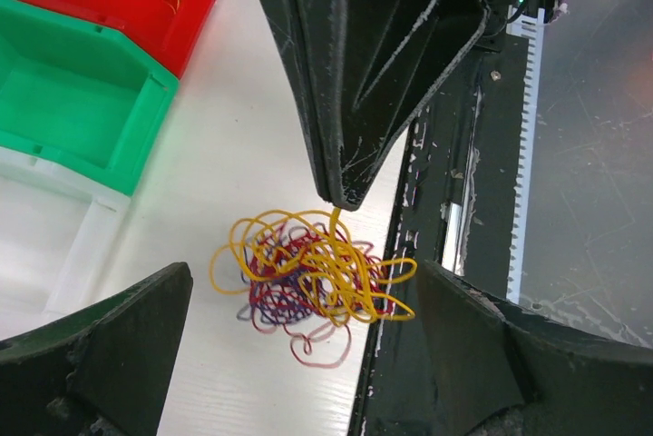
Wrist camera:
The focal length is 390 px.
**Question:** which way to nudge the arm for the red bin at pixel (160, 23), left or right
**Answer:** left

**Question:** How far must the end effector move forward until its tips are level with the red bin? Roughly is fine.
**Answer:** about 13 inches

